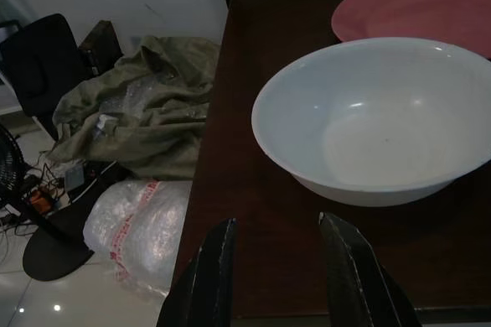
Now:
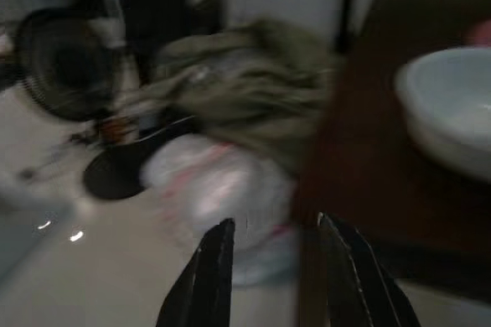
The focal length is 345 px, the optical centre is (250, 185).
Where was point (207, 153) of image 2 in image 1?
[140, 197]
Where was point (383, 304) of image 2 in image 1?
on the gripper
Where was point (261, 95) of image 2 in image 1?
[169, 123]
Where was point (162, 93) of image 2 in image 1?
[68, 155]
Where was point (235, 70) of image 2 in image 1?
[136, 104]
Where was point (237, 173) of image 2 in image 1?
[174, 211]
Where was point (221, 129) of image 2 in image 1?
[145, 168]
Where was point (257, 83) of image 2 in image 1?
[162, 112]
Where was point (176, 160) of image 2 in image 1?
[110, 216]
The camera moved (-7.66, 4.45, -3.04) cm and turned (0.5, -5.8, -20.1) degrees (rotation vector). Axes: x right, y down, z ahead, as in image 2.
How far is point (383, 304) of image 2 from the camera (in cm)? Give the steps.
In image 1: it moves with the camera, so can't triangulate
Estimated depth ≈ 7.2 cm
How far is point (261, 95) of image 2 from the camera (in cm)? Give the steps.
In image 1: (169, 123)
Lens distortion: small
Corrected for the turn = (169, 123) rotated by (-0.5, 5.8, 20.1) degrees = (230, 109)
Shift in x = 230 − 261 = -31 px
Pixels from centre = 230 − 250 = -20 px
Depth = (focal length × move right − pixels from centre × move ahead) / shift = (345 × (-7.66) − (-20) × (-3.04)) / (-31) = (-2642.7 − 60.8) / (-31) = -2703.5 / (-31) = 87.2 cm
